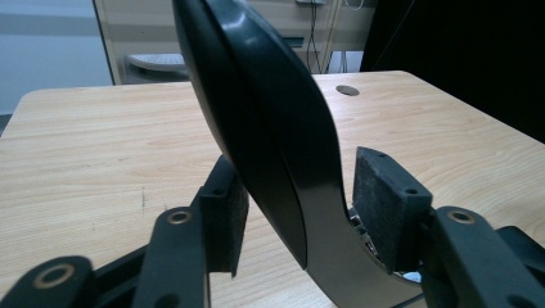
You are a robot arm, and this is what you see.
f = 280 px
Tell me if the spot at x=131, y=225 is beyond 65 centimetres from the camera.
No.
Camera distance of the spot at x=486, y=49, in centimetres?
About 109.9 centimetres.
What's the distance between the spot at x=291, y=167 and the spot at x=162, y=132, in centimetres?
About 35.3 centimetres.
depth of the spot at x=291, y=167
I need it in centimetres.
About 6.6 centimetres.
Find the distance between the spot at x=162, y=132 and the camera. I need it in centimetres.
About 38.2 centimetres.
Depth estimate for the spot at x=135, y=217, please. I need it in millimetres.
About 269 millimetres.
